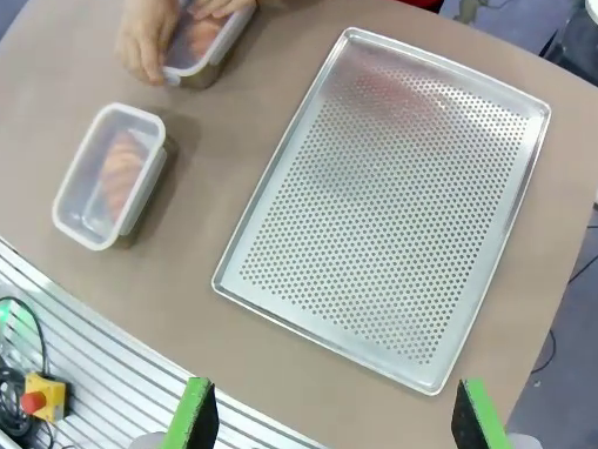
Planning a pinch grasp: is the tray at column 367, row 243 narrower than the 10cm finger gap?
Answer: No
How far does the tray at column 367, row 243 lie from the point of view of this shot?
Answer: 51.0cm
